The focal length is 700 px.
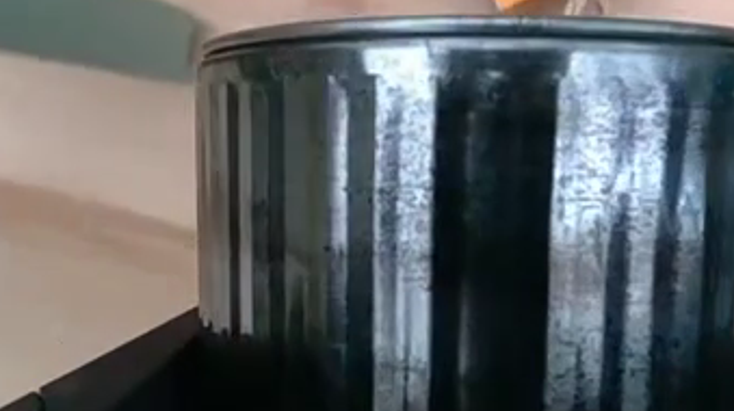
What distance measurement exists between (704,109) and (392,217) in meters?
0.032

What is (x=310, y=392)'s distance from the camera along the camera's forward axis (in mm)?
72

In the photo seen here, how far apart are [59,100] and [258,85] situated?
4.64 inches

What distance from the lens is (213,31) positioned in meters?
0.162

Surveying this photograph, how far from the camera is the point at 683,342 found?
6.7 cm

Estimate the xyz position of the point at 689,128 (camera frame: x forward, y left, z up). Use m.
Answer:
(0.065, -0.031, 0.007)

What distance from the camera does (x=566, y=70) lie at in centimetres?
6.3

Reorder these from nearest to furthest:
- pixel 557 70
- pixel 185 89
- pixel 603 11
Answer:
pixel 557 70 < pixel 603 11 < pixel 185 89

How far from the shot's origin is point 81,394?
0.075 meters

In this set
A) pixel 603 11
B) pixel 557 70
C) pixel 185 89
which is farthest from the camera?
pixel 185 89

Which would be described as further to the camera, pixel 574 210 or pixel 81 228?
pixel 81 228

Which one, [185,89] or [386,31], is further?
[185,89]

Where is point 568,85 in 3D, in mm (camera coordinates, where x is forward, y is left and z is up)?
(63, -18, 11)

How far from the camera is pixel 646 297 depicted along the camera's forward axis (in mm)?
66

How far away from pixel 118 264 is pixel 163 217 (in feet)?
0.054

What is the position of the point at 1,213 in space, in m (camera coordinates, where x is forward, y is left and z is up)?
(0.178, 0.090, -0.002)

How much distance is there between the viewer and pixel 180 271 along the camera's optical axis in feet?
0.540

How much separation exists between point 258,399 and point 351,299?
17mm

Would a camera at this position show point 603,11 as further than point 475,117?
Yes

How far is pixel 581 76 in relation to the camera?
63mm

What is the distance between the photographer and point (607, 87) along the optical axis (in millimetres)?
63

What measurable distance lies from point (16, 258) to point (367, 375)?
0.138 meters
